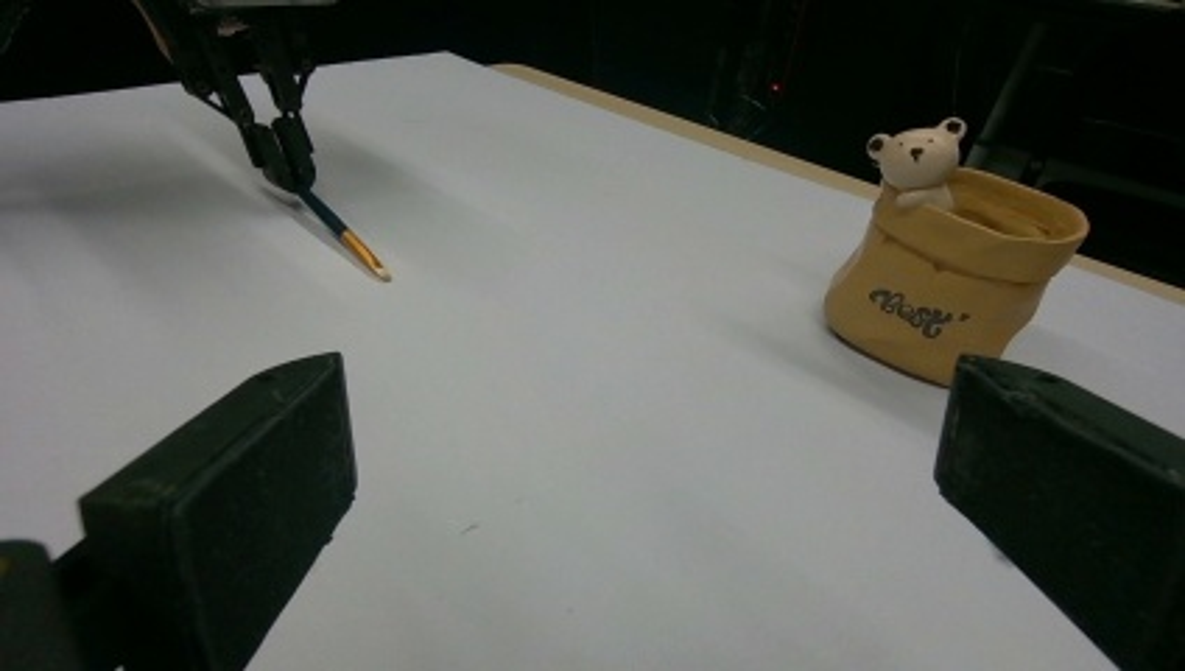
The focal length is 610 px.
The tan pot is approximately 74 millimeters in width.
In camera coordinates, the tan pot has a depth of 247 millimeters.
